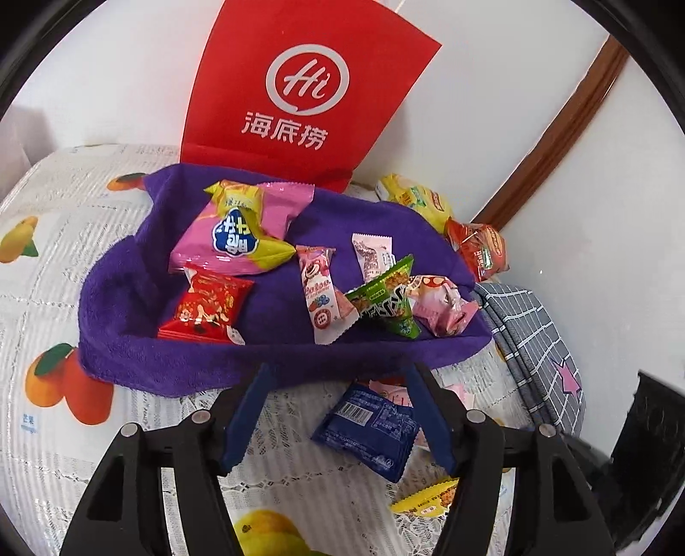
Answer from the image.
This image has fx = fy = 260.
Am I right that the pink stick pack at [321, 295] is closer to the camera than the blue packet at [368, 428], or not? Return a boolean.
false
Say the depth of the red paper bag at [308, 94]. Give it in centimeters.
About 21.2 centimeters.
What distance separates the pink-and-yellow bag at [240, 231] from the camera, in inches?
That's 6.9 inches.
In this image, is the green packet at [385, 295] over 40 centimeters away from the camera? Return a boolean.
false
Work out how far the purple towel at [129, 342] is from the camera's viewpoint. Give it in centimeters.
10.2 centimeters from the camera.
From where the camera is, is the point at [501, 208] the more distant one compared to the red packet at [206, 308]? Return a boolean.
true
